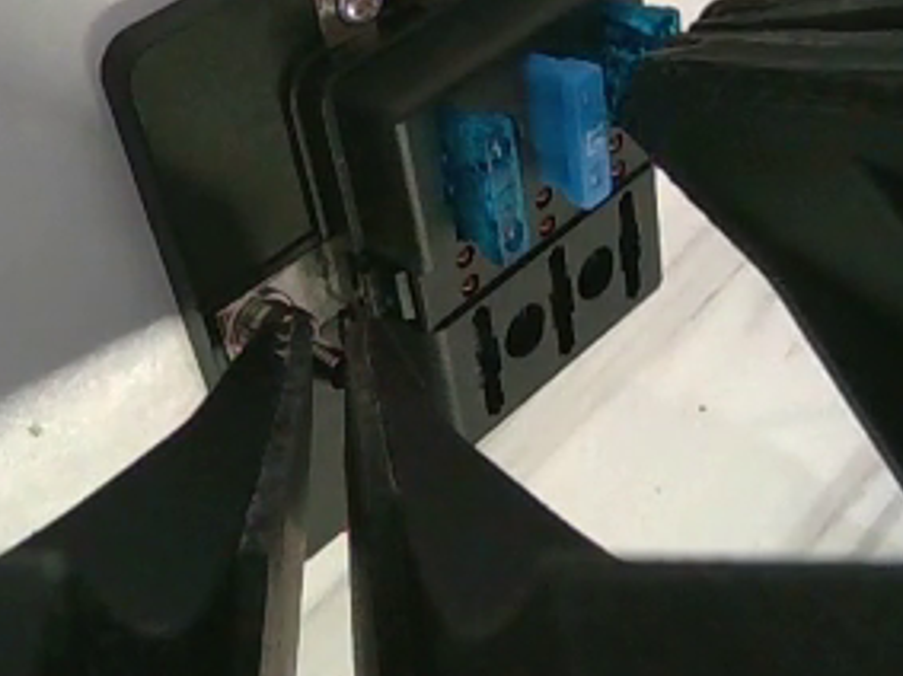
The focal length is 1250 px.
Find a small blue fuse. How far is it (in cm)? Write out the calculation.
Pixel: (477, 141)
Opposite edges: (475, 112), (493, 258)
Size in pixels = √((493 − 475)² + (258 − 112)²) = 147 px
Real size ≈ 1.8 cm
Distance = focal length × real size / size in pixels = 1250 × 1.8 / 147 = 15.3 cm
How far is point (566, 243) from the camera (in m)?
0.164
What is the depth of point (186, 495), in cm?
9.1
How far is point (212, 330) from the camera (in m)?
0.151
